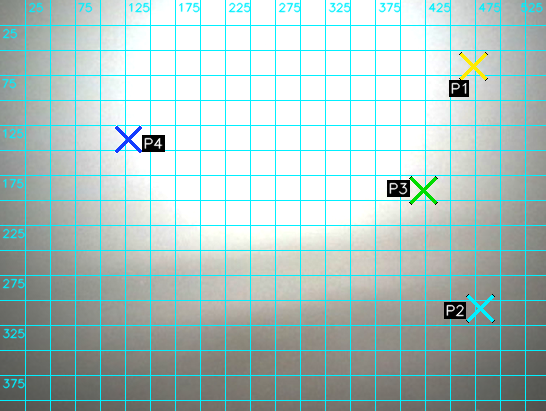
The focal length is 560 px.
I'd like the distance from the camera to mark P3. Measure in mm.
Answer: 557 millimeters.
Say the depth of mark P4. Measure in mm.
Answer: 553 millimeters.
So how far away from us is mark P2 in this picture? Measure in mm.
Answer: 573 millimeters.
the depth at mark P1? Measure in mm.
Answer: 541 millimeters.
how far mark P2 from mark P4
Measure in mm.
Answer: 396 millimeters.
